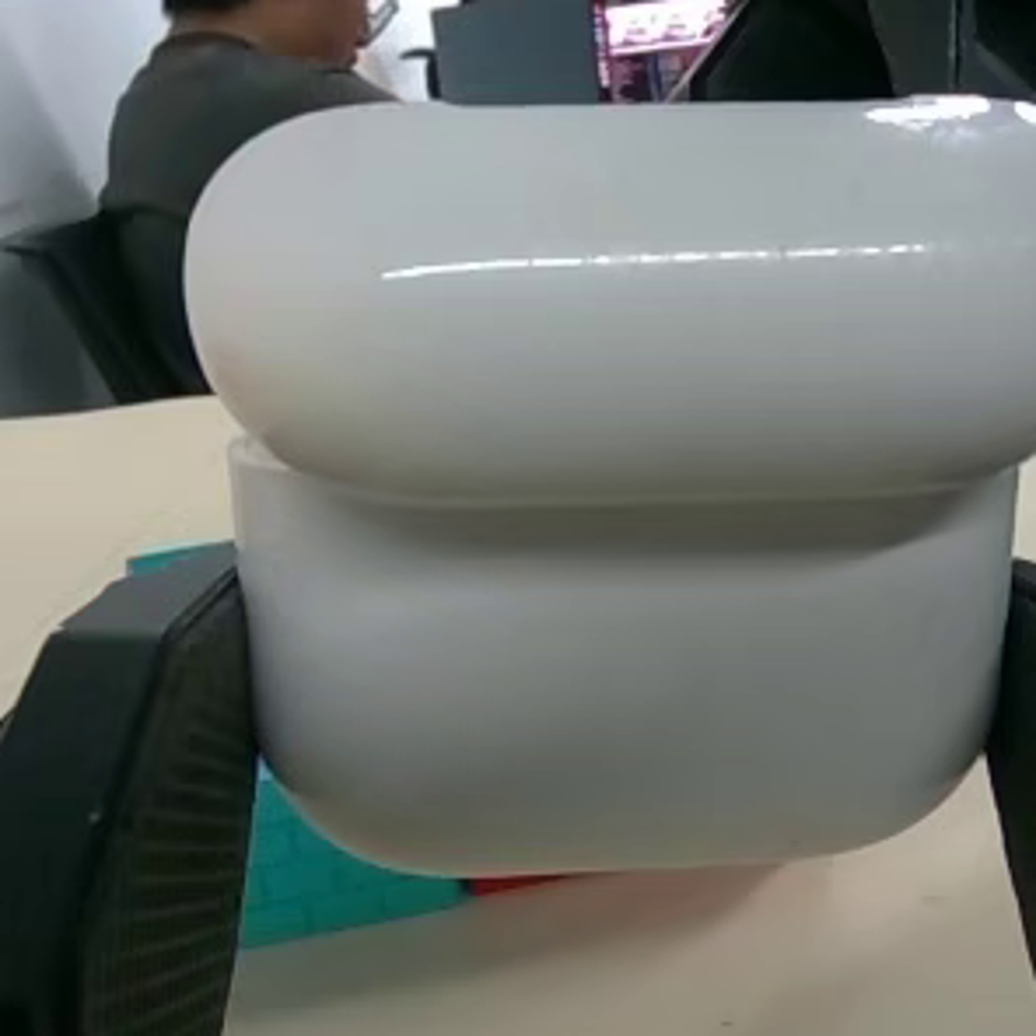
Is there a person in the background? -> Yes, at the upper left.
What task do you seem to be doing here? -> You seem to be gripping a white case to pick it up or move it.
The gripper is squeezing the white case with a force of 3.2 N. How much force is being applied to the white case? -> 3.2 N
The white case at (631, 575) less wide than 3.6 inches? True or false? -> true
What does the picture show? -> A glossy white rounded case is held between two black gripper fingers above a beige table, with teal and red items behind it and a seated person in the background.
